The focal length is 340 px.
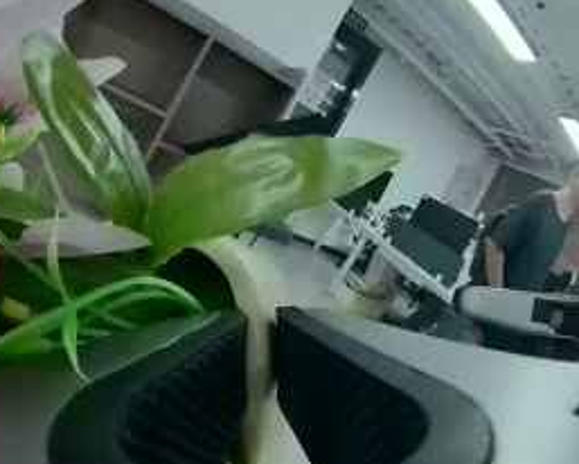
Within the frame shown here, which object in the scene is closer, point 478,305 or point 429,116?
point 478,305

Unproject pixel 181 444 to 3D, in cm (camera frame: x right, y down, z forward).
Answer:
(-2.6, 5.6, 8.3)

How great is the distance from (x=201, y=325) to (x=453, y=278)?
8.564 feet

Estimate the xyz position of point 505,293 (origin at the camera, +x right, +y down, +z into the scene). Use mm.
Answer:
(177, 58, 267)

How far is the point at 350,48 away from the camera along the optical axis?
328.4cm

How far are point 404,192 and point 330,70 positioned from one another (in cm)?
187.5

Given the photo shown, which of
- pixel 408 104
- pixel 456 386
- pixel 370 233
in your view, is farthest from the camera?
pixel 408 104

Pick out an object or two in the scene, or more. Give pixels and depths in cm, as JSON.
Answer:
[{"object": "cream pot", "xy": [251, 316], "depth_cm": 11.6}]

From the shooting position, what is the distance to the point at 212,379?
96 mm

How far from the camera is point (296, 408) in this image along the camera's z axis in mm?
111

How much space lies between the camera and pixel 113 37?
67.8 cm

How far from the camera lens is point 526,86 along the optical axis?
2927 millimetres

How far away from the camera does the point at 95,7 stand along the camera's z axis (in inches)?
24.60

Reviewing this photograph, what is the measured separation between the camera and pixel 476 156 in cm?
460.2

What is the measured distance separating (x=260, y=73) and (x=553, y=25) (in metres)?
2.638

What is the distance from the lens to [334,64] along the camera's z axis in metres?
3.310

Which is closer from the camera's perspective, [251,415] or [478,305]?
[251,415]

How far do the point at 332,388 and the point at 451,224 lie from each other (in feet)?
9.279
